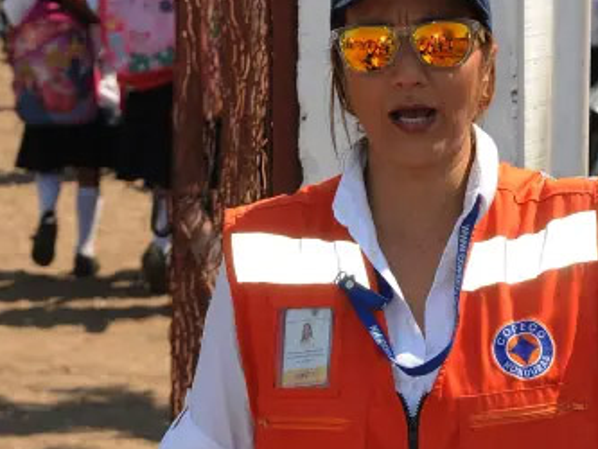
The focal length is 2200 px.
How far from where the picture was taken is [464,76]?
8.22 feet

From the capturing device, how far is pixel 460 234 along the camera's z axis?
2.50 metres

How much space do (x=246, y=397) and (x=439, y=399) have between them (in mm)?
258

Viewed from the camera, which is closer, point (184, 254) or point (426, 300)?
point (426, 300)

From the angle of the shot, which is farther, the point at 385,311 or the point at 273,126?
the point at 273,126

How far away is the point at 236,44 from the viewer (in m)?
4.37

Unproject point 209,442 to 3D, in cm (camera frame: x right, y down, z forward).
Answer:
(-10, 26, 258)

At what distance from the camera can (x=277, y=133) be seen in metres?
3.79

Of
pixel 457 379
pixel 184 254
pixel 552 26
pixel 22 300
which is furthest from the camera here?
pixel 22 300

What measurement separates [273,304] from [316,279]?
57mm

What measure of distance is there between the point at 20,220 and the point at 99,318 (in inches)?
73.9

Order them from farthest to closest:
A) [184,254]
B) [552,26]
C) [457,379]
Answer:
[184,254], [552,26], [457,379]

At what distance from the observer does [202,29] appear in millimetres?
4771

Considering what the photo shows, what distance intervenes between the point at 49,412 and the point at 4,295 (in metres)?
1.86

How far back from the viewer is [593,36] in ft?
27.3

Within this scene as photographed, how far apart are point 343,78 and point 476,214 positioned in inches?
9.3

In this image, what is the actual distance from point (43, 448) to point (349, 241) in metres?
4.66

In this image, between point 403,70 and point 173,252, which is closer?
point 403,70

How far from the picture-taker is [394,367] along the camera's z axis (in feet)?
8.00

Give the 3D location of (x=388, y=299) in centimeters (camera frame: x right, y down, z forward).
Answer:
(10, 8, 249)

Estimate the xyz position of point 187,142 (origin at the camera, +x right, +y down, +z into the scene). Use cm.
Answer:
(-24, -17, 471)

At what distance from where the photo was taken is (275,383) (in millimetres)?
2488

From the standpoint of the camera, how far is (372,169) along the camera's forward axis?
2606 mm
